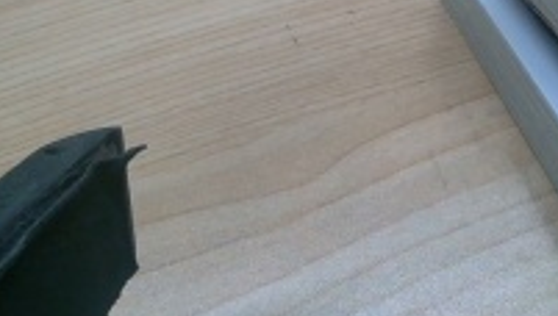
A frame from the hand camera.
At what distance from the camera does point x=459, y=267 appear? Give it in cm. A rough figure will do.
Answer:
Approx. 13 cm
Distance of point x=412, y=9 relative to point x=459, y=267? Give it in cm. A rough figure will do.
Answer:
Approx. 8 cm
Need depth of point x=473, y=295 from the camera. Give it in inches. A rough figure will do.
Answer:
Approx. 5 in
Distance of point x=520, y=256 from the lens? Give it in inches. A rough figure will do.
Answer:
Approx. 5 in
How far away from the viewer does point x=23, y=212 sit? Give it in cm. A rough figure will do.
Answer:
Approx. 7 cm
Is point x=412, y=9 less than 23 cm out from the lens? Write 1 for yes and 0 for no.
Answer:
1
